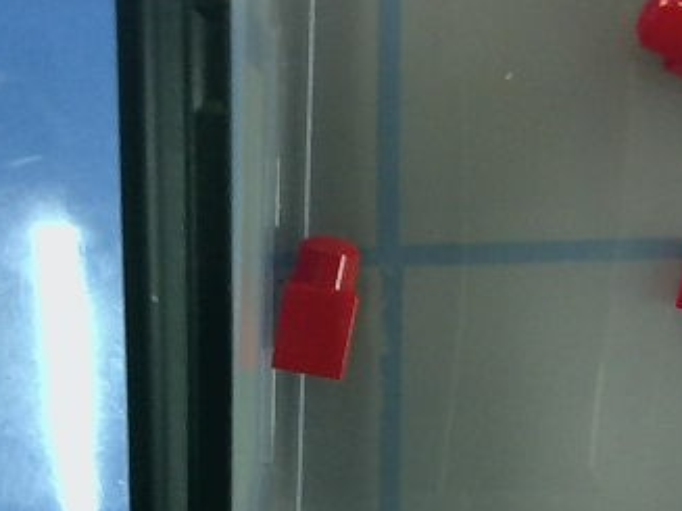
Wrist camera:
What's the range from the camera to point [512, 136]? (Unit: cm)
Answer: Approx. 43 centimeters
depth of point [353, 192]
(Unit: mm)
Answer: Approx. 429 millimeters
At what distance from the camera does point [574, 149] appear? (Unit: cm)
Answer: Approx. 44 centimeters
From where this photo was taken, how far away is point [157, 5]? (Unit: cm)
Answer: Approx. 24 centimeters
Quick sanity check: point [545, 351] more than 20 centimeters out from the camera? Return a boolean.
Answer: True
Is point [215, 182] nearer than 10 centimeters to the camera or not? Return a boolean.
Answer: False
